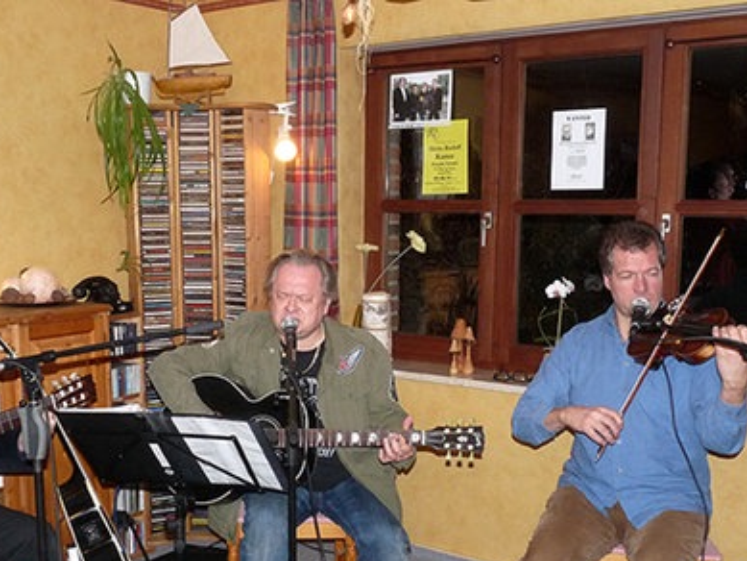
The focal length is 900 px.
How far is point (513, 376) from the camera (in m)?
3.352
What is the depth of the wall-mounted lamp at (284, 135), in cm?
360.5
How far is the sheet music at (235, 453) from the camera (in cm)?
223.6
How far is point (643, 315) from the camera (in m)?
2.375
